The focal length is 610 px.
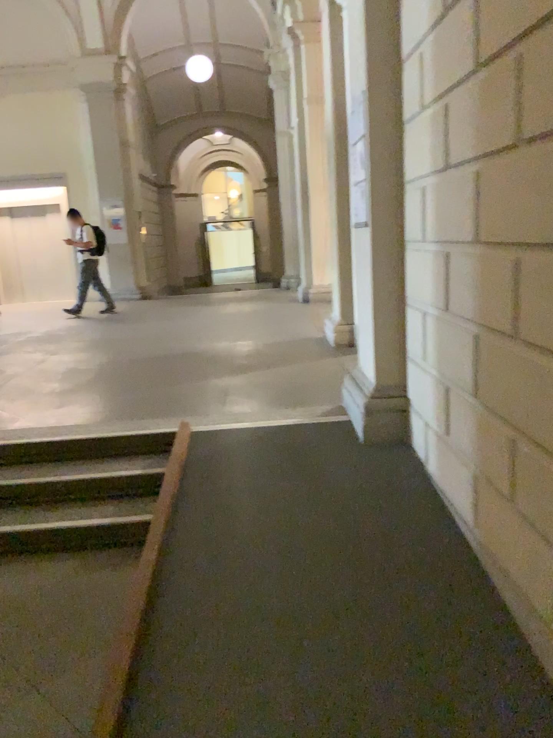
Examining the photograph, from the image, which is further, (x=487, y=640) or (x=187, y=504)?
(x=187, y=504)

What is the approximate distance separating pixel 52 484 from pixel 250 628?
1.90 metres

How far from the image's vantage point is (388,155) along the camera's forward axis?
3.18 meters

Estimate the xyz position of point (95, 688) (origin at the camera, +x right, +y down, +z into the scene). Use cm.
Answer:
(-64, 116, 218)

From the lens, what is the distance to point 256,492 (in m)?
2.96

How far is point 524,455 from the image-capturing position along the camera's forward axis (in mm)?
1851

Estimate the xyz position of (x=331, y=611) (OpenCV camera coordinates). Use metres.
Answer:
(0.19, 0.87, 2.12)

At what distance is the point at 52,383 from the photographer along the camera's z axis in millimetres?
4914

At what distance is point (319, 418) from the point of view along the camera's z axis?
3.83 m

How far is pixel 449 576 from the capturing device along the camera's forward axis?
2252mm

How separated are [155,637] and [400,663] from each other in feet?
2.64

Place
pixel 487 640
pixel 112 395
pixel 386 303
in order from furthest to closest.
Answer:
pixel 112 395 → pixel 386 303 → pixel 487 640

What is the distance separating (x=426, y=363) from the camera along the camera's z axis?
2891 millimetres

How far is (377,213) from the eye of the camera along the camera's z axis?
3.25 m

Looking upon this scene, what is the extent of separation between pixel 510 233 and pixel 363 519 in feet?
4.58

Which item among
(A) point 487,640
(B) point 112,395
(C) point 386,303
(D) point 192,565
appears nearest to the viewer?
(A) point 487,640

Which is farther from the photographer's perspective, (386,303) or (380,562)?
(386,303)

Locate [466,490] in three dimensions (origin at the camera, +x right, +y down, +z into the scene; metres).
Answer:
(0.76, 0.51, 2.43)

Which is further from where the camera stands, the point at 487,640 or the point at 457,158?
the point at 457,158

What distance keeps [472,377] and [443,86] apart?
1121 millimetres

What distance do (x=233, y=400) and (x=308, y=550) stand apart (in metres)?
1.93

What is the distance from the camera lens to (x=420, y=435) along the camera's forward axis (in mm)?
3125

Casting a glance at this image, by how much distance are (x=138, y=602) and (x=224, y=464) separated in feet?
3.86
